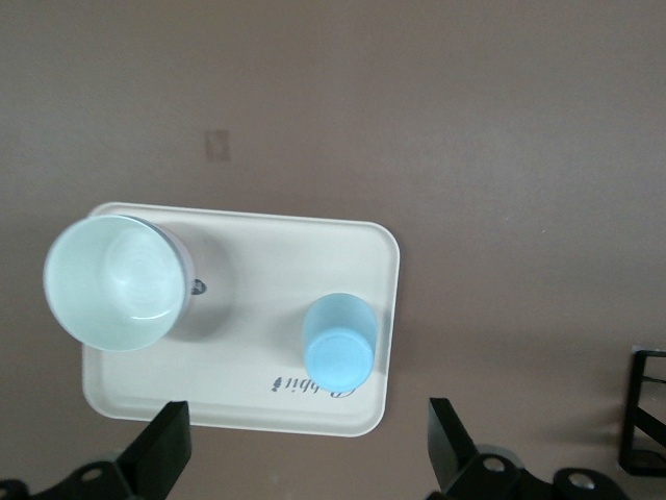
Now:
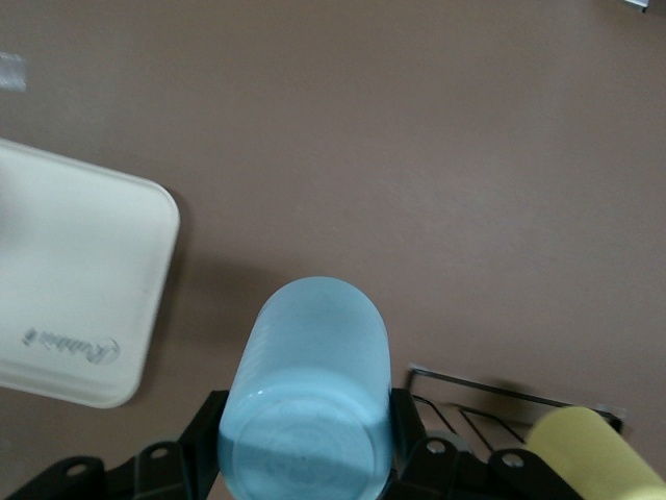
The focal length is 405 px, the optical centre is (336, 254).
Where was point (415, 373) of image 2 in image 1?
[646, 355]
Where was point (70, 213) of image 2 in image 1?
[294, 265]
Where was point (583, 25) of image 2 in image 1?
out of view
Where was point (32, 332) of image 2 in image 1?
[278, 380]
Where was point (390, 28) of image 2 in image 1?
[576, 17]
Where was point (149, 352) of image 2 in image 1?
[386, 379]
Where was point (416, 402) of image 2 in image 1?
[648, 382]
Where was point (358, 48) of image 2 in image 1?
[545, 46]
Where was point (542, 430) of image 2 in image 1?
out of view
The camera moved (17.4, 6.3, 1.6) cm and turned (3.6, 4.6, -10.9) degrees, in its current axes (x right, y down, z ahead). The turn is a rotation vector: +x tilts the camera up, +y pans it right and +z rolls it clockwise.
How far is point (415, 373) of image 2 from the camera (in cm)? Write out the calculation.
Same point in image 1: (646, 355)
Lens distortion: small
With the camera's turn undone = (646, 355) rotated by (-3.6, -4.6, 10.9) degrees = (578, 429)
Parallax in x = 578 - 415 = 163 px
Pixels from centre = 578 - 336 = 242 px
Depth = (focal length * move right - pixels from centre * move ahead) / parallax = (405 * 17.4 - 242 * 1.6) / 163 = (7047 - 387.2) / 163 = 6659.8 / 163 = 40.9 cm
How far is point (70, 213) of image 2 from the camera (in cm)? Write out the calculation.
Same point in image 1: (294, 265)
Lens distortion: small
With the camera's turn undone = (294, 265) rotated by (-3.6, -4.6, 10.9) degrees = (257, 279)
Parallax in x = 257 - 70 = 187 px
Pixels from centre = 257 - 336 = -79 px
Depth = (focal length * move right - pixels from centre * move ahead) / parallax = (405 * 17.4 - (-79) * 1.6) / 187 = (7047 - (-126.4)) / 187 = 7173.4 / 187 = 38.4 cm
